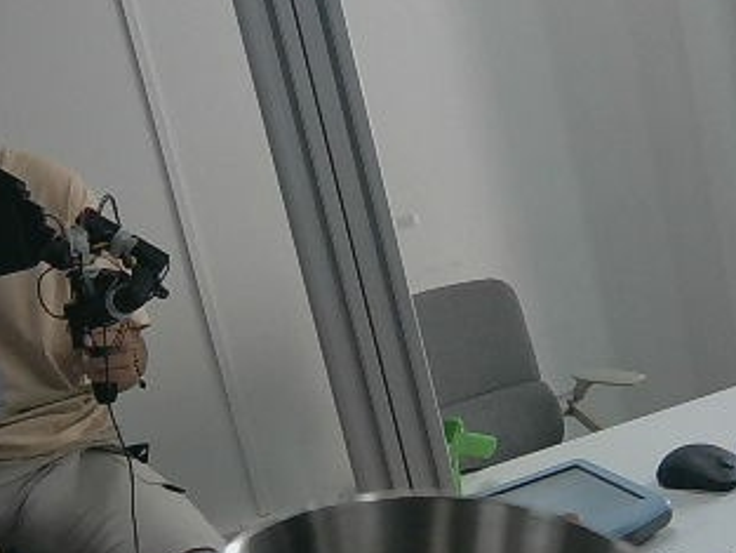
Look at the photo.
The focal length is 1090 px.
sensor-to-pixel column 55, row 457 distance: 166 centimeters.
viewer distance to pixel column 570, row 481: 129 centimeters.
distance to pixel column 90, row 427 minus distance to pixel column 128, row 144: -87 centimeters.
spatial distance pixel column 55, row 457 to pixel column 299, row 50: 116 centimeters.
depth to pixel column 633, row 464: 138 centimeters.
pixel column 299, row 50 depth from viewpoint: 67 centimeters.
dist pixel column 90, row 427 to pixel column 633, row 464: 85 centimeters.
